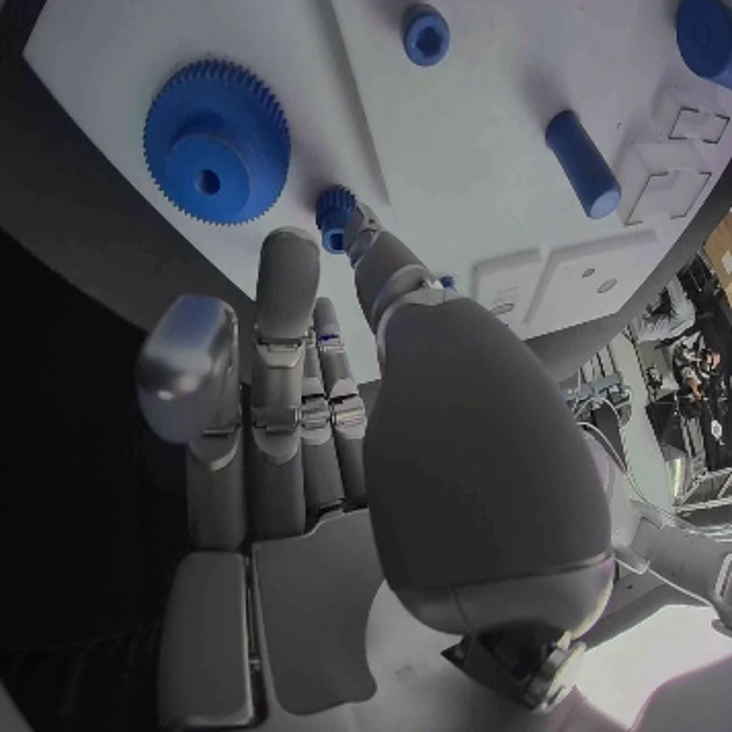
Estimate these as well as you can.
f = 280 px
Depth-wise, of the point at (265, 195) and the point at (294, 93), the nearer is the point at (294, 93).
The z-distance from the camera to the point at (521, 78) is 6.7 cm.
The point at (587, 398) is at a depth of 121.6 cm.
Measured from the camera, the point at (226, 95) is 6.9 cm away.
